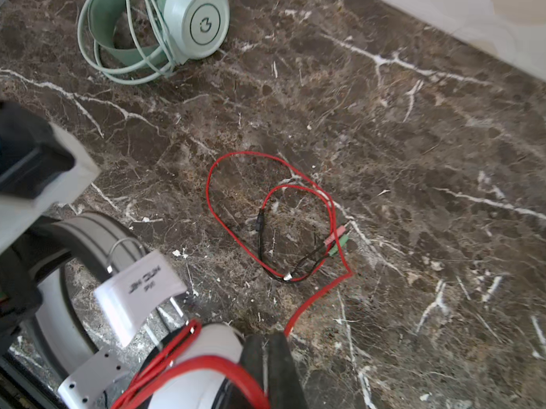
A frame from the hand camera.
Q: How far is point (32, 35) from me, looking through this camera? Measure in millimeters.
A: 425
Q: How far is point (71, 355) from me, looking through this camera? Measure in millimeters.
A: 236
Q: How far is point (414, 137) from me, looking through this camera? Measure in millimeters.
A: 384
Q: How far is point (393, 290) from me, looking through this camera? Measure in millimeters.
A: 350
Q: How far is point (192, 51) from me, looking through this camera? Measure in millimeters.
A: 372
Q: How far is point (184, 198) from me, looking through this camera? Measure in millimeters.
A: 374
